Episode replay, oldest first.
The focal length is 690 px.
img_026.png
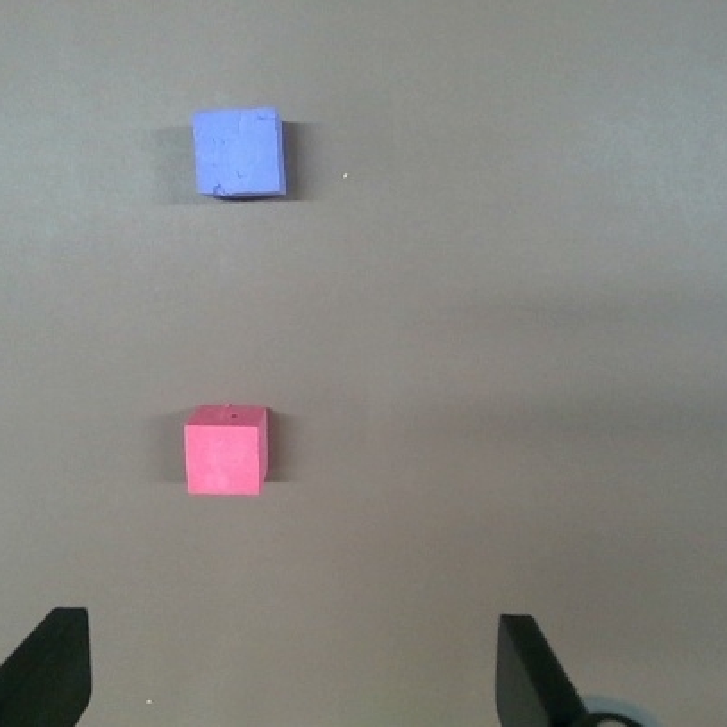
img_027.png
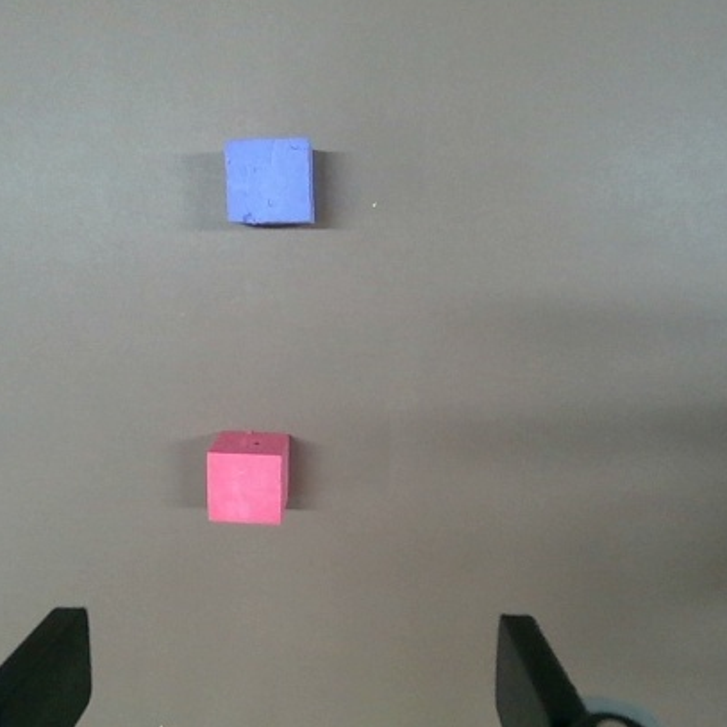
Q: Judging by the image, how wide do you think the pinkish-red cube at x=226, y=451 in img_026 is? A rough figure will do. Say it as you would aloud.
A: Three inches
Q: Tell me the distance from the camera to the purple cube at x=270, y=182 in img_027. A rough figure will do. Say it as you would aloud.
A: Twenty inches
